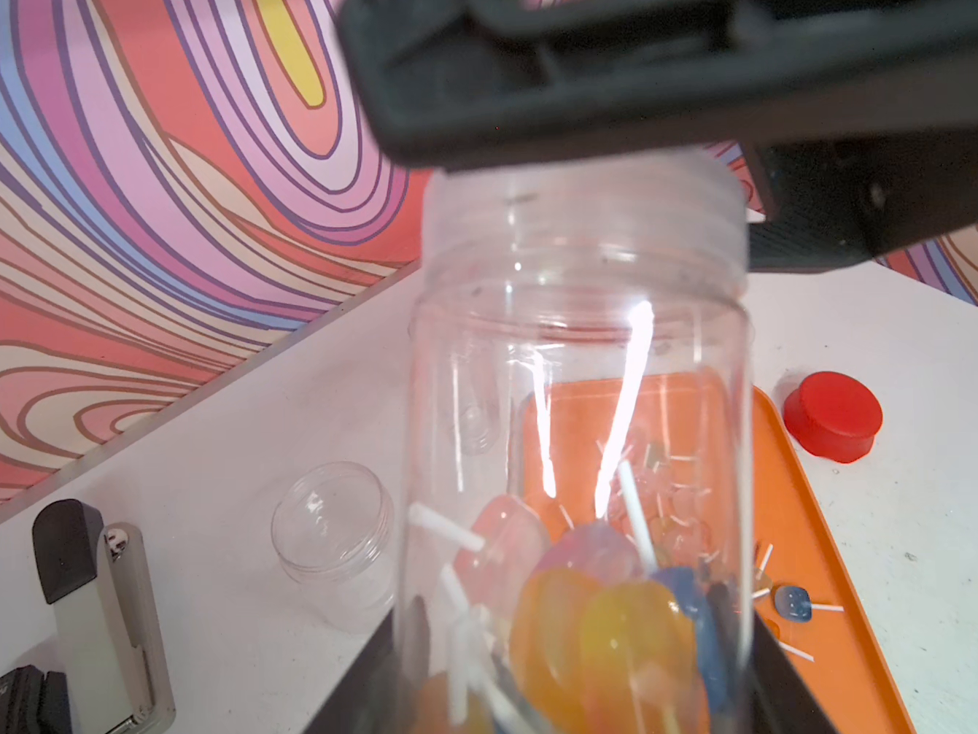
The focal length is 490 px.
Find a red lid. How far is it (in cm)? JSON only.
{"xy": [833, 414], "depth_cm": 40.0}
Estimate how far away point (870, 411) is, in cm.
40.1
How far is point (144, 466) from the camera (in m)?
0.41
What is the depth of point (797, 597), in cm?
32.7
